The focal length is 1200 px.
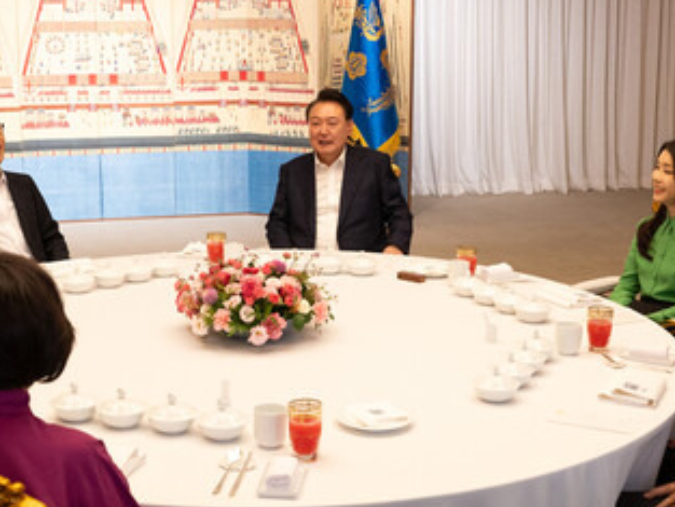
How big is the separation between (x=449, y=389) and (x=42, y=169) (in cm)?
651

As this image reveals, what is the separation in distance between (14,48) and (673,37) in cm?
623

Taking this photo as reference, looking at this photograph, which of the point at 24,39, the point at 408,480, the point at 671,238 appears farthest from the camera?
the point at 24,39

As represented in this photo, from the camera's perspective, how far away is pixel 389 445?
8.67ft

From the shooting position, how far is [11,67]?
8.76 m

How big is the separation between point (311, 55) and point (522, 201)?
2651 mm

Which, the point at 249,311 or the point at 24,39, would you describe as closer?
the point at 249,311

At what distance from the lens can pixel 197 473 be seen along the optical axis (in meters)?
2.49

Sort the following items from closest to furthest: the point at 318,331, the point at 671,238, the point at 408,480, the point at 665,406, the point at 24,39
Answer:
the point at 408,480, the point at 665,406, the point at 318,331, the point at 671,238, the point at 24,39

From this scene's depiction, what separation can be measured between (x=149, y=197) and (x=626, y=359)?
6351mm

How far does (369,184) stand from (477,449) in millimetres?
2750

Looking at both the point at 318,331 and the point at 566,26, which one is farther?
the point at 566,26

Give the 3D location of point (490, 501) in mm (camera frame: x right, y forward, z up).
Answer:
(311, 2438, -505)

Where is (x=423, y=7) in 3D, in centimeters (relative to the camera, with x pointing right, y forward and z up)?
(76, 1070, 217)

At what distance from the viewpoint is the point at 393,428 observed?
8.88 ft

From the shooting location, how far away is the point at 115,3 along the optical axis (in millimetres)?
8854

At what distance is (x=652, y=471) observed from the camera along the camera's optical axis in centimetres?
294

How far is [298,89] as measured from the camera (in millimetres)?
9085

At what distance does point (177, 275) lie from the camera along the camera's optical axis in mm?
4257

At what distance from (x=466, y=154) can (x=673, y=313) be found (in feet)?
23.1

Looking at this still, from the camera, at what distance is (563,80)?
11.3 meters

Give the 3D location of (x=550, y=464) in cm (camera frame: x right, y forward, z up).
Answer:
(45, 254, -45)
